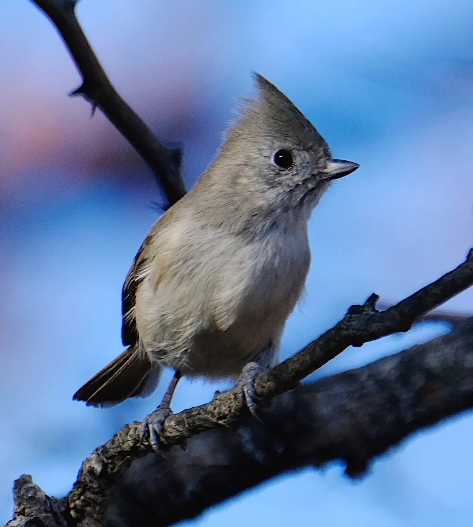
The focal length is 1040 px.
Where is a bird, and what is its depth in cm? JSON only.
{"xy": [223, 260], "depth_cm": 29.5}
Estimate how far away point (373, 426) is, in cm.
24.0
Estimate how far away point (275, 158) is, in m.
0.320
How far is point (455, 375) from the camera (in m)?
0.229
